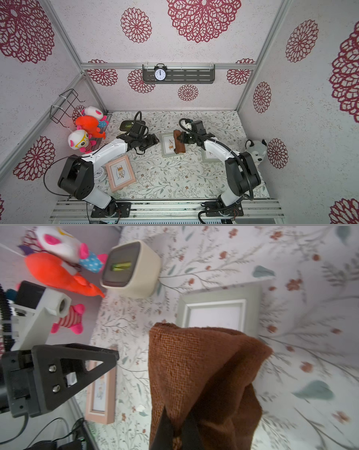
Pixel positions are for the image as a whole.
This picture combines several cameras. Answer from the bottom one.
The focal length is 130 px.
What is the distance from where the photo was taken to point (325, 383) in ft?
0.501

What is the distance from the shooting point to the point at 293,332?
176 mm

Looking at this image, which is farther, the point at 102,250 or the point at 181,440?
the point at 102,250

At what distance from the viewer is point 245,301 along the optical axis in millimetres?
217

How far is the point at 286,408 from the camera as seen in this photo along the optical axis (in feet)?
0.554

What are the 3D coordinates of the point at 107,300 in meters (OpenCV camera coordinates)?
(-0.293, -0.141, 0.534)

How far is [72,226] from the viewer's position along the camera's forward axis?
0.502 m

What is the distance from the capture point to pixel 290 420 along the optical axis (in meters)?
0.165

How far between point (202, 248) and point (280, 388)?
0.906 feet

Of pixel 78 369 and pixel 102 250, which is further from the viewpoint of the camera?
pixel 102 250

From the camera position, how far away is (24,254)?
1.339 ft

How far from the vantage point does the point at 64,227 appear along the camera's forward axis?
0.487m

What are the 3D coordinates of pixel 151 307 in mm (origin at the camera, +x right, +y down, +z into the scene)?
(-75, -78, 357)

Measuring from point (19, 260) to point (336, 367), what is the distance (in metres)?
0.765

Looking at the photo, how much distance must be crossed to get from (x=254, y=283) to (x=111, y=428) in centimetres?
46.8

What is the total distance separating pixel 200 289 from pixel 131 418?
12.81 inches

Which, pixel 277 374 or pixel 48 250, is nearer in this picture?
pixel 277 374

